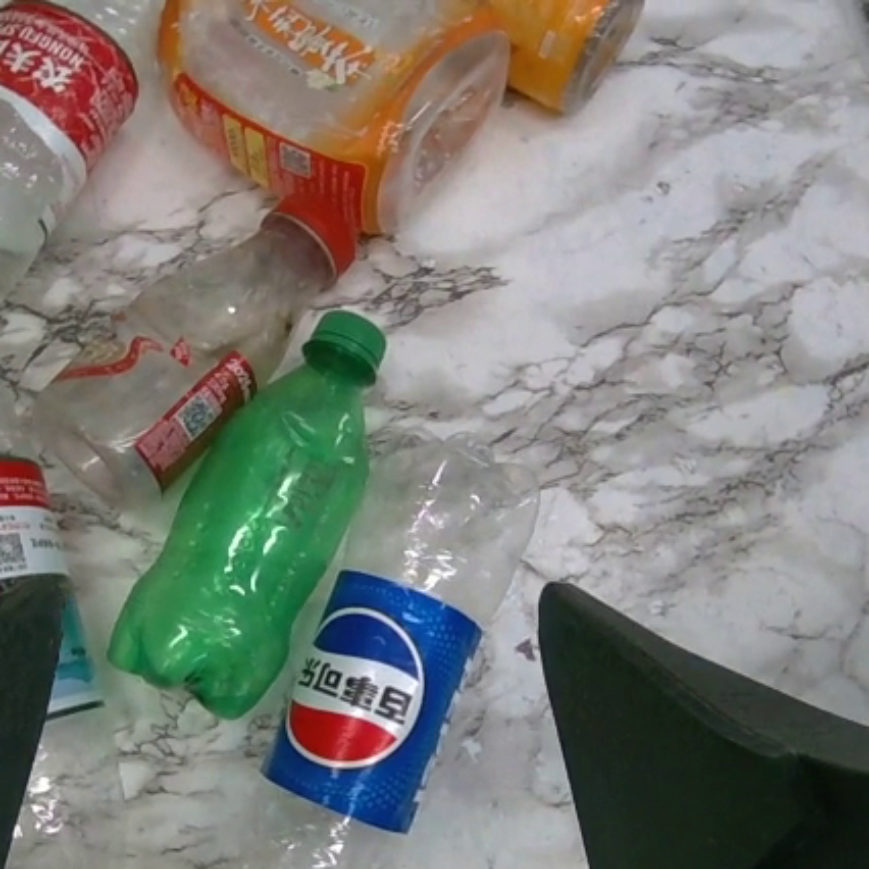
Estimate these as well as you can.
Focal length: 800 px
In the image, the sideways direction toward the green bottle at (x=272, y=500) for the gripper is left.
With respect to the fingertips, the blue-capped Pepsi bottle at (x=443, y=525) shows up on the right side of the frame.
